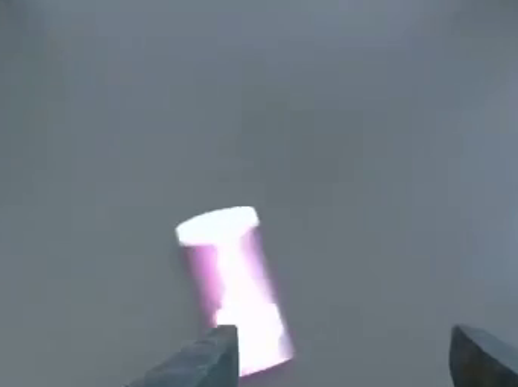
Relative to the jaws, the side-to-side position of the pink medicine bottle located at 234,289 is 3.5 centimetres to the left.
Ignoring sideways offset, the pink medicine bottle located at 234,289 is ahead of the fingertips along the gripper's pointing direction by 9.3 centimetres.
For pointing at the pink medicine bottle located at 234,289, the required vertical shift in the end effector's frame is down.
